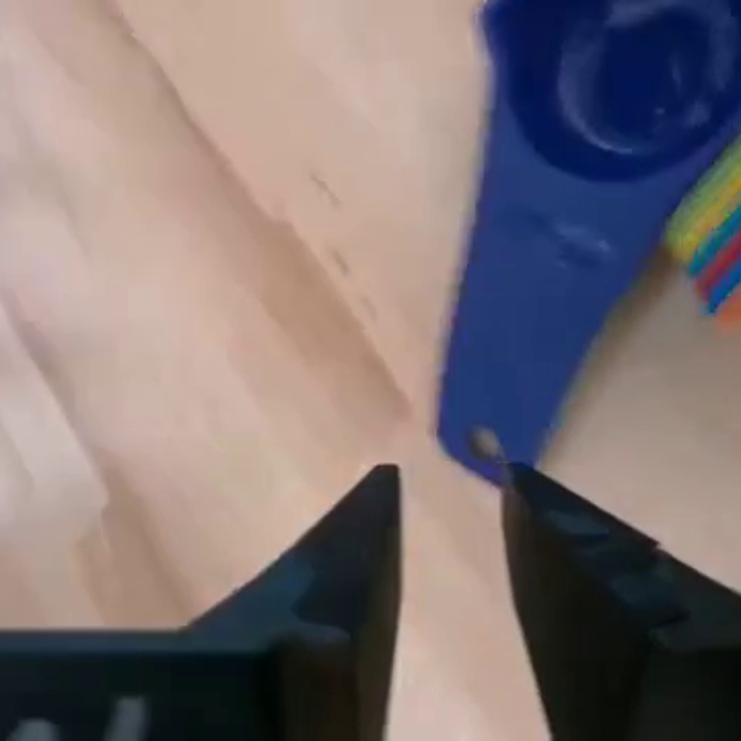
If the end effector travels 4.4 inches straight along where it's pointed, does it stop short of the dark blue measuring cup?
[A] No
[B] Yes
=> A
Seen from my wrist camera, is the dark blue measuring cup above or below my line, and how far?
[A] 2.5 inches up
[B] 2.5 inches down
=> A
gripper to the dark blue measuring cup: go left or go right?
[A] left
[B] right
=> B
